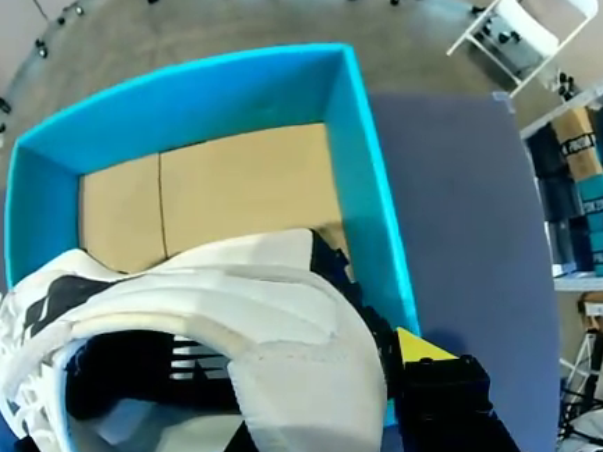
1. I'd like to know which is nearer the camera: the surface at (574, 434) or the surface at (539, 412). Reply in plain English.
The surface at (539, 412) is closer.
